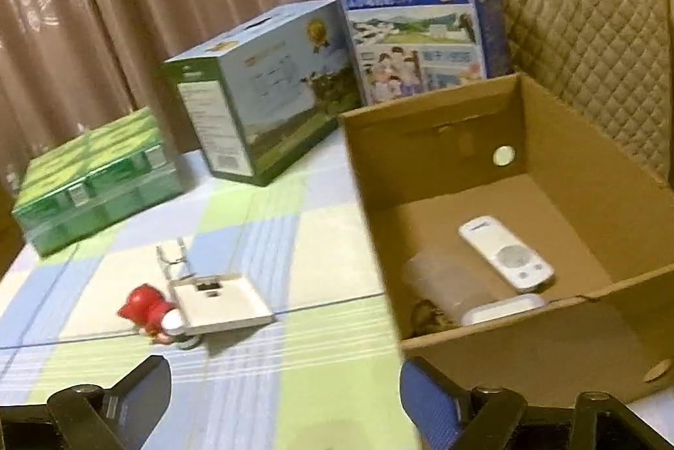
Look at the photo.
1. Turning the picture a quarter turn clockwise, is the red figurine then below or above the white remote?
above
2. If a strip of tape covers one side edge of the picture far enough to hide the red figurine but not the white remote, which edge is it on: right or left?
left
